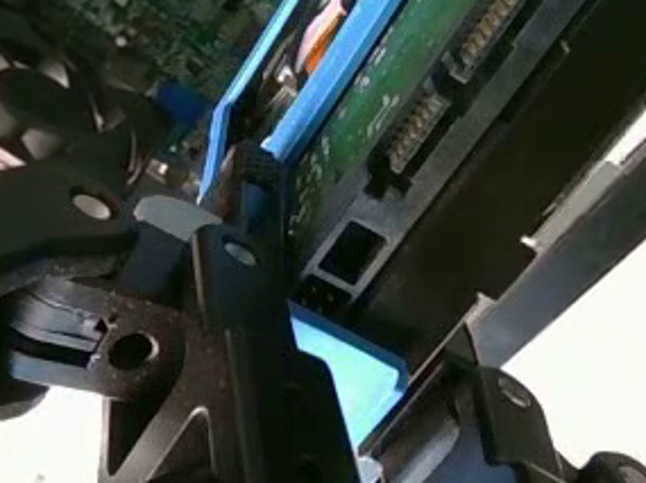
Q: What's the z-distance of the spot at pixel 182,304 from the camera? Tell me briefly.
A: Somewhere near 11.4 cm.
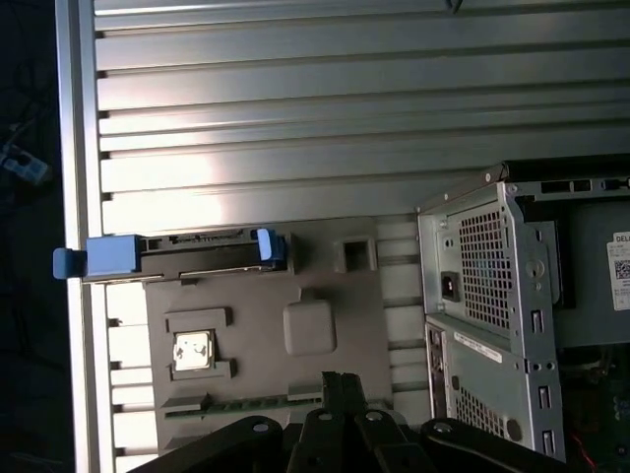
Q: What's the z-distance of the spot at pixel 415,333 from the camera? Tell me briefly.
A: Somewhere near 36.6 cm.
